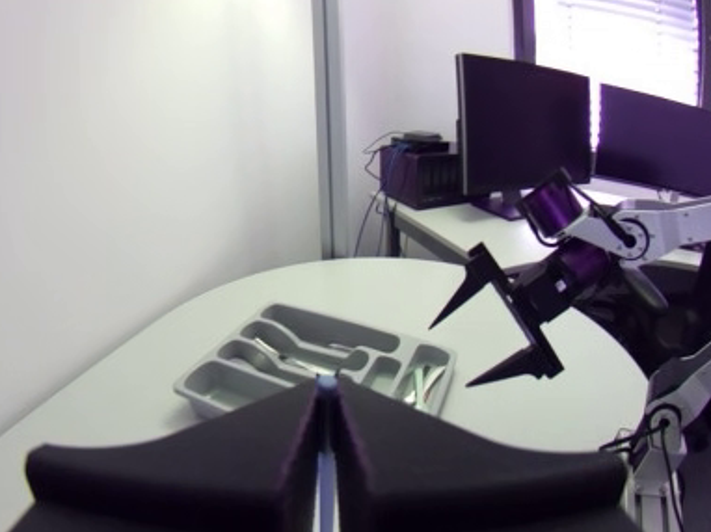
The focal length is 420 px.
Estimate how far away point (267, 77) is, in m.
1.065
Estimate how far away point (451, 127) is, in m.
2.008
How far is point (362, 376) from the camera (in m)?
0.604
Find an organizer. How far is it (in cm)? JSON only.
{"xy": [293, 345], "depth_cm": 71.8}
